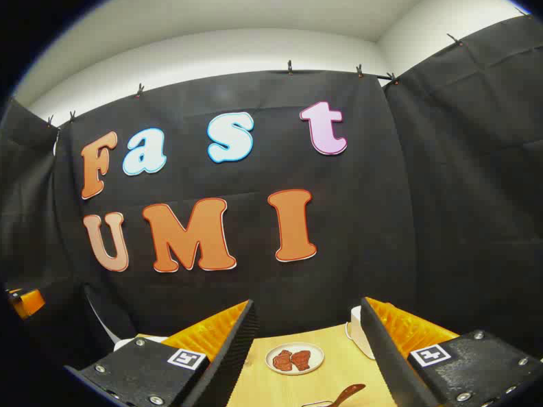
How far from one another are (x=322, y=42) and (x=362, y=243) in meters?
1.428

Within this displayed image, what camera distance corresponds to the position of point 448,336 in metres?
0.061

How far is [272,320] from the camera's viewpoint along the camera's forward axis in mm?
817

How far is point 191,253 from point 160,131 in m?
0.609

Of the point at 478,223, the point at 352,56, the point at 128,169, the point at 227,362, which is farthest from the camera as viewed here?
the point at 352,56

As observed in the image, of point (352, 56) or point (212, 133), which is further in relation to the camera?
point (352, 56)

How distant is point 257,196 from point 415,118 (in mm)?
839

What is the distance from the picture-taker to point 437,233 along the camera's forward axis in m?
0.715

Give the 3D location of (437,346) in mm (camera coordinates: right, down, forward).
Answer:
(66, 70, 51)

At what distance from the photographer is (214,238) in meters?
0.819

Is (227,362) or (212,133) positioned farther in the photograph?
(212,133)

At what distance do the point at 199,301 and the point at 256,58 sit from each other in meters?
1.379

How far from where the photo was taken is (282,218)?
32.94 inches

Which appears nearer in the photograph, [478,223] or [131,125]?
[478,223]

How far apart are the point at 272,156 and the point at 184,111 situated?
1.571 feet

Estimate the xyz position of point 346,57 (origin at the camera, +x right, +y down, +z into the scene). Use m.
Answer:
(0.422, -1.042, 1.018)

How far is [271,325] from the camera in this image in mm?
815

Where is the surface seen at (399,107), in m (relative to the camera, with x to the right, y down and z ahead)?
(0.635, -0.569, 0.882)

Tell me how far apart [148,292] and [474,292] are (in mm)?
1366

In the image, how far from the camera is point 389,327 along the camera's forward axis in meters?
0.090

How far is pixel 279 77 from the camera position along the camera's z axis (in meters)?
0.880

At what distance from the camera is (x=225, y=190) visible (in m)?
0.834

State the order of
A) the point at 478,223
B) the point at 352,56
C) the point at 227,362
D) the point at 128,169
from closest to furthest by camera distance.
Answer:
the point at 227,362 < the point at 478,223 < the point at 128,169 < the point at 352,56
